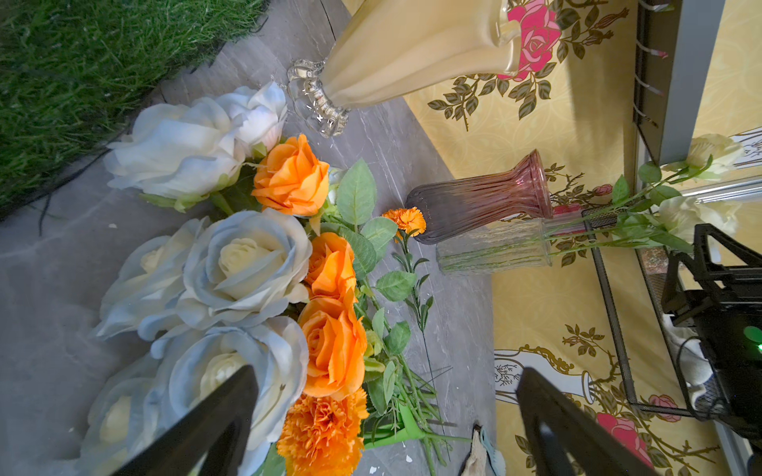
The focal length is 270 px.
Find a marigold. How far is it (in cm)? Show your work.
Position in the image: (408, 219)
Edge pixels: (396, 209), (424, 231)
Span in the image = √((424 − 396)² + (231 − 209)²) = 36 px
Physical span ≈ 5.8 cm
Depth = focal length × physical span ÷ span in the image = 270 × 5.8 ÷ 36 = 43.5 cm
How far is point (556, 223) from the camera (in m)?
0.84
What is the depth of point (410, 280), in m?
0.30
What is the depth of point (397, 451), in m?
0.35
